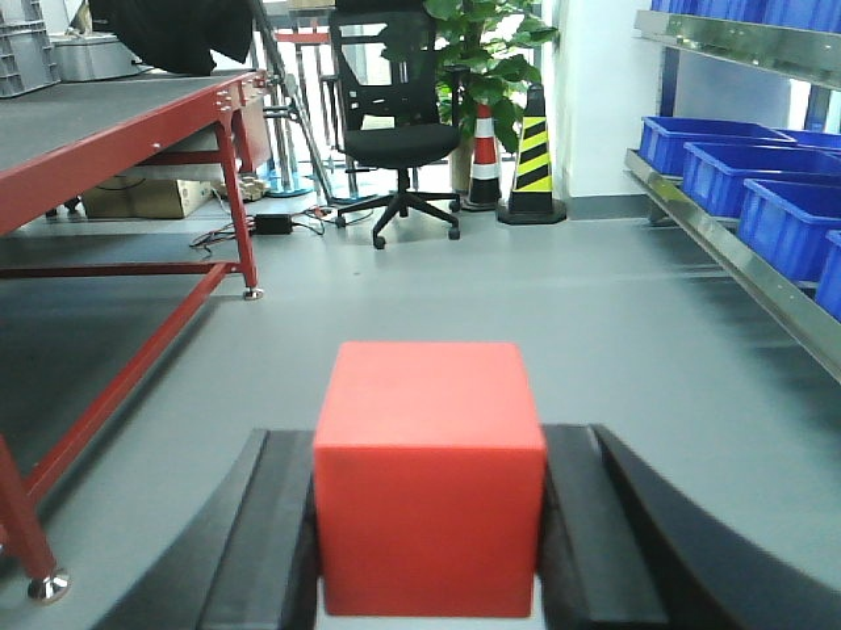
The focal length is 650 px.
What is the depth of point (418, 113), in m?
3.211
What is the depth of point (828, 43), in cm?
136.6
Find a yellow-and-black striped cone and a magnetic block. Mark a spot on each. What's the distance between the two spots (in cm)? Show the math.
Yellow-and-black striped cone: pixel (530, 206), depth ≈ 318.1 cm
Magnetic block: pixel (430, 446), depth ≈ 10.4 cm
Offset across the image ≈ 69.4 cm
Depth offset = 318.1 − 10.4 = 307.7 cm
Distance = √(offset across the image² + depth offset²) = √(69.4² + 307.7²) = 315.4 cm
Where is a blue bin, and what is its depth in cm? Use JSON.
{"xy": [716, 171], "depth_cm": 195.7}
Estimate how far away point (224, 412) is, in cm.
185.8
